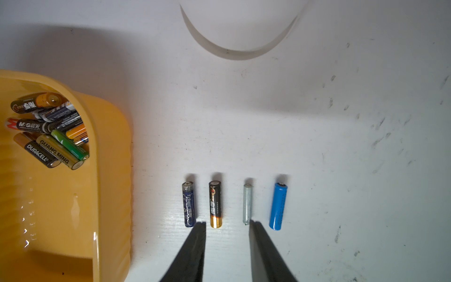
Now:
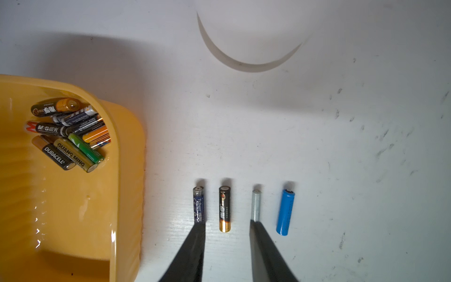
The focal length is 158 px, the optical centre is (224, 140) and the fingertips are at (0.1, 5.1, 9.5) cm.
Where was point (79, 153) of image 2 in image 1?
[64, 150]
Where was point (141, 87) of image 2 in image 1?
[125, 80]
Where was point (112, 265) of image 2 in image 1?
[94, 264]
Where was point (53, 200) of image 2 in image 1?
[40, 199]
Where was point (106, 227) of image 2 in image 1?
[92, 225]
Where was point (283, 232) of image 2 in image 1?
[276, 227]
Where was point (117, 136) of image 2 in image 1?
[95, 130]
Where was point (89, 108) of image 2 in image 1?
[70, 102]
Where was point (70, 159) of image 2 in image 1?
[54, 156]
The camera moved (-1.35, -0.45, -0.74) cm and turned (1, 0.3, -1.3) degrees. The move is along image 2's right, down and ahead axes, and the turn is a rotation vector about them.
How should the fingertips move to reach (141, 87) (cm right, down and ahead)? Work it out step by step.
Match in image 1: (125, 80)
Lens distortion: small
Corrected for the turn = (125, 80) rotated by (-1, -0.3, 1.3) degrees = (126, 81)
Disparity in x = 126 − 141 = -15 px
Pixels from centre = 126 − 224 = -98 px
Depth = (focal length × move right − pixels from centre × move ahead) / disparity = (158 × (-1.35) − (-98) × (-0.74)) / (-15) = (-213.3 − 72.52) / (-15) = -285.82 / (-15) = 19.1 cm
Right of the camera ≈ -10.1 cm
Down from the camera ≈ -5.9 cm
From the fingertips = (right, down, depth) − fingertips = (-10.1, -5.9, 19.1) − (0.1, 5.1, 9.5) = (-10.2, -11.0, 9.6) cm
Would the fingertips close on that exact spot? no
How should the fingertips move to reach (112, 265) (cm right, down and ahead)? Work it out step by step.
Match in image 1: (94, 264)
Lens distortion: small
Corrected for the turn = (94, 264) rotated by (-1, -0.3, 1.3) degrees = (88, 266)
Disparity in x = 88 − 112 = -24 px
Pixels from centre = 88 − 224 = -136 px
Depth = (focal length × move right − pixels from centre × move ahead) / disparity = (158 × (-1.35) − (-136) × (-0.74)) / (-24) = (-213.3 − 100.64) / (-24) = -313.94 / (-24) = 13.1 cm
Right of the camera ≈ -9.4 cm
Down from the camera ≈ 9.7 cm
From the fingertips = (right, down, depth) − fingertips = (-9.4, 9.7, 13.1) − (0.1, 5.1, 9.5) = (-9.5, 4.6, 3.6) cm
Would the fingertips close on that exact spot? no
